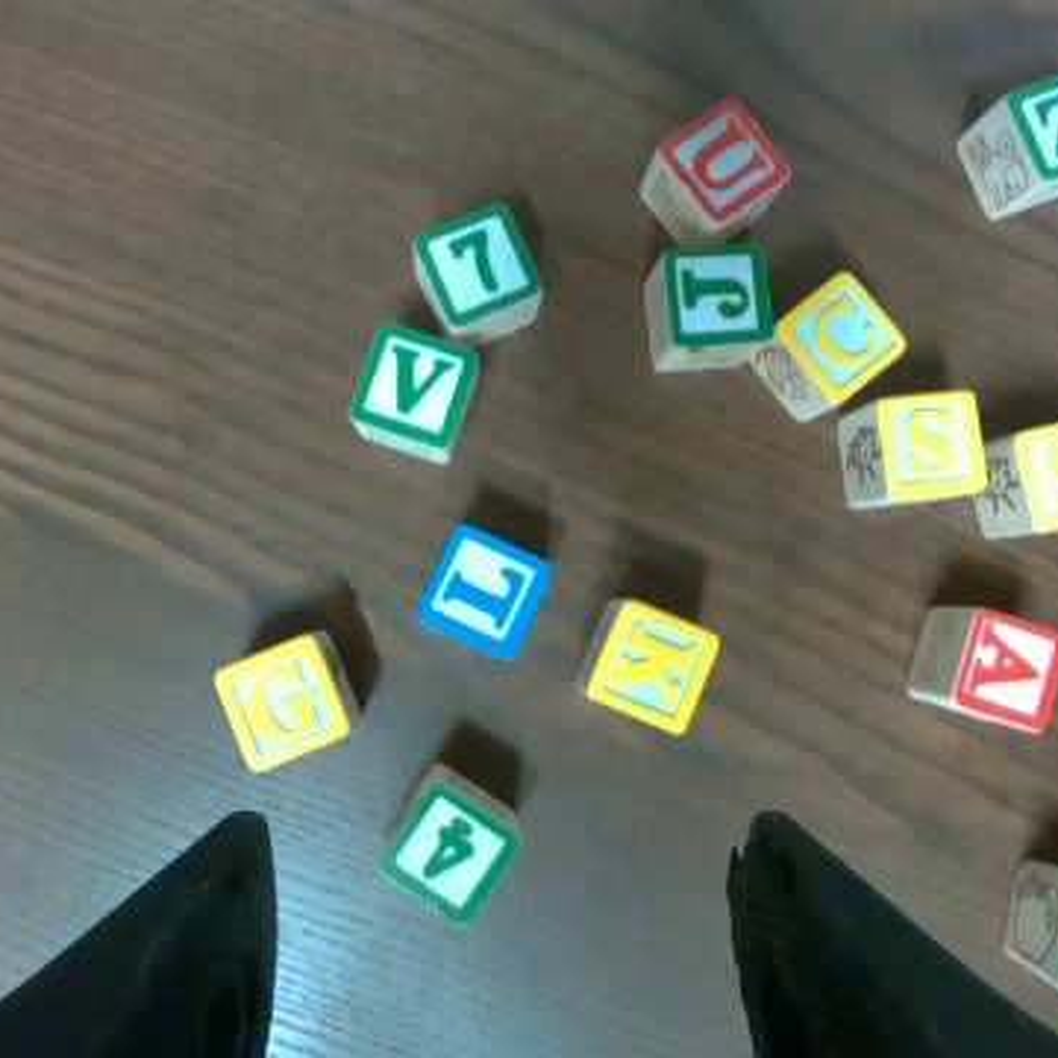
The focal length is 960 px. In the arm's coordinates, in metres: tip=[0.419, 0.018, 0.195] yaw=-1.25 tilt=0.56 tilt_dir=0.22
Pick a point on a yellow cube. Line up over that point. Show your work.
Yellow cube: pixel (286, 692)
Where the gripper would land: (452, 703)
Offset right in the image: about -0.046 m
Offset up in the image: about 0.006 m
Image right, in the arm's axes = (cos(yaw), sin(yaw)) = (cos(-1.25), sin(-1.25)) = (0.315, -0.949)
Image up, in the arm's axes = (-sin(yaw), cos(yaw)) = (0.949, 0.315)
Move = offset right * image right + offset up * image up = -0.046 * (0.315, -0.949) + 0.006 * (0.949, 0.315) = (-0.009, 0.046) m
New position = tip + move = (0.419, 0.018) + (-0.009, 0.046) = (0.410, 0.064) m
Distance to move = sqrt((-0.009)^2 + 0.046^2) = 0.047 m
Lined up to begin with (within 0.02 m)? 0.047 >= 0.02, so no
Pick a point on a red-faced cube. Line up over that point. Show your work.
Red-faced cube: pixel (991, 656)
Where the gripper would land: (452, 703)
Offset right in the image: about 0.154 m
Offset up in the image: about 0.016 m
Image right, in the arm's axes = (cos(yaw), sin(yaw)) = (cos(-1.25), sin(-1.25)) = (0.315, -0.949)
Image up, in the arm's axes = (-sin(yaw), cos(yaw)) = (0.949, 0.315)
Move = offset right * image right + offset up * image up = 0.154 * (0.315, -0.949) + 0.016 * (0.949, 0.315) = (0.064, -0.141) m
New position = tip + move = (0.419, 0.018) + (0.064, -0.141) = (0.483, -0.123) m
Distance to move = sqrt(0.064^2 + (-0.141)^2) = 0.155 m
Lined up to begin with (within 0.02 m)? 0.155 >= 0.02, so no
